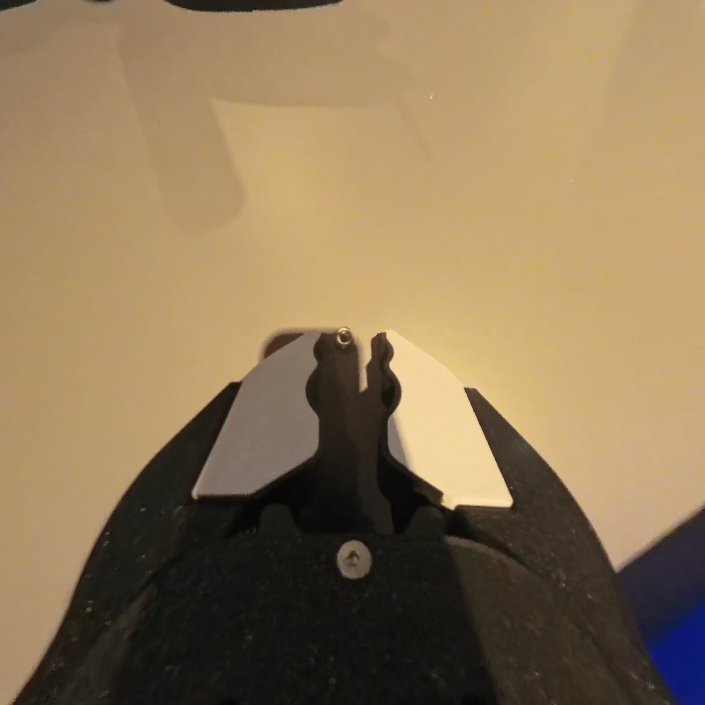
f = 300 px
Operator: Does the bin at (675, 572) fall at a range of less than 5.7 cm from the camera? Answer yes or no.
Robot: no
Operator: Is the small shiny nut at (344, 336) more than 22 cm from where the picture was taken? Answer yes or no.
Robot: no
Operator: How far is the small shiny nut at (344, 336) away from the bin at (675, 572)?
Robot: 17.6 cm
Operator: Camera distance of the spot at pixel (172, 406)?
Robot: 14.7 cm
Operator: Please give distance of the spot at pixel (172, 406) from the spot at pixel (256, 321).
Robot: 5.8 cm
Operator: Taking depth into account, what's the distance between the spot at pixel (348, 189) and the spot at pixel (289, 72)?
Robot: 8.9 cm
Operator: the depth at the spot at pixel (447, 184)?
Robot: 16.2 cm
